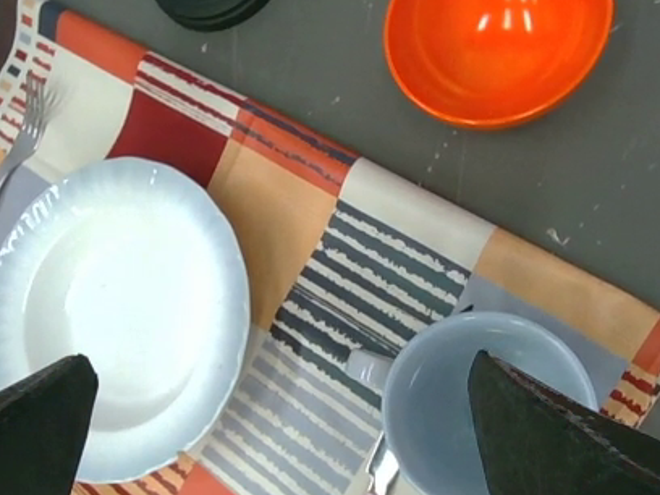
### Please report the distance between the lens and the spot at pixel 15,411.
103 millimetres or so.

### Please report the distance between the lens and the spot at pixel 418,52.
364 millimetres or so.

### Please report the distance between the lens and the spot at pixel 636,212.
348 millimetres or so.

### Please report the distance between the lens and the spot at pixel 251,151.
417 millimetres or so.

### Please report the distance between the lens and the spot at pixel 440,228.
365 millimetres or so.

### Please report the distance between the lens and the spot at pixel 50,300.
437 millimetres or so.

